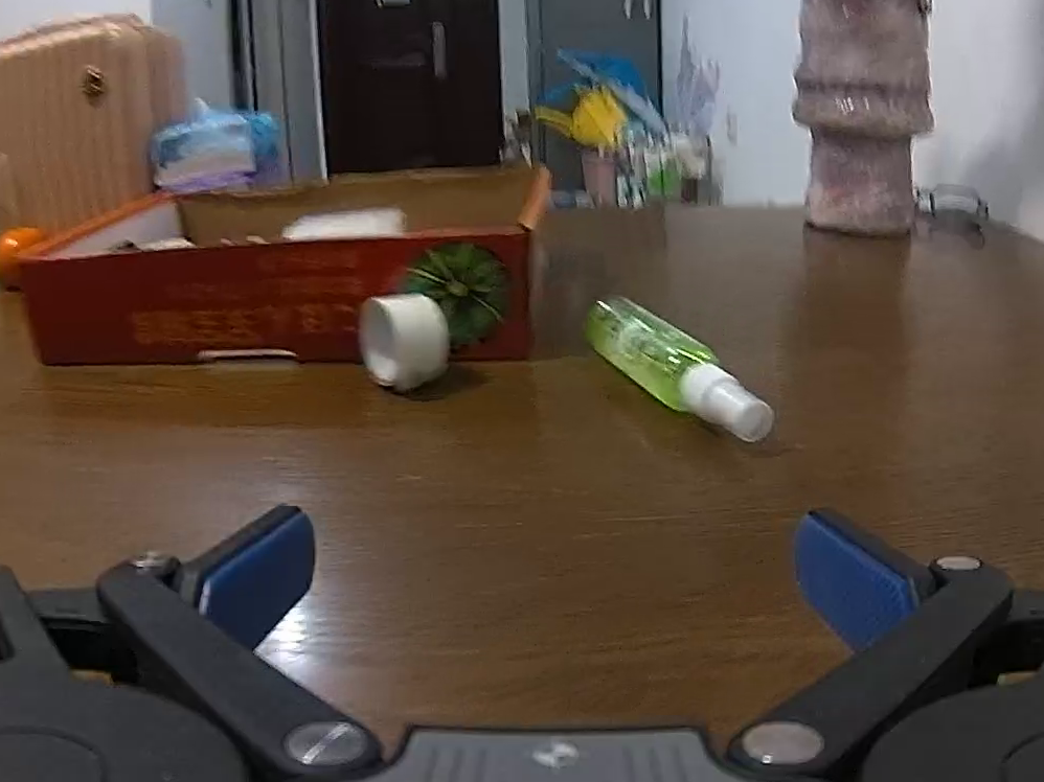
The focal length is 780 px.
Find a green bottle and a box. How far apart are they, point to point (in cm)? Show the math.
Green bottle: pixel (634, 339), depth: about 36.8 cm
Box: pixel (250, 292), depth: about 39.9 cm
Gap in the image plane: about 20.4 cm
Depth gap = 39.9 - 36.8 = 3.1 cm
Total distance = sqrt(gap in the image plane^2 + depth gap^2) = sqrt(20.4^2 + 3.1^2) = 20.6 cm
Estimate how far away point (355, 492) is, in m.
0.291
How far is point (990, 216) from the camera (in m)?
0.779
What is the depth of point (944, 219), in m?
0.737
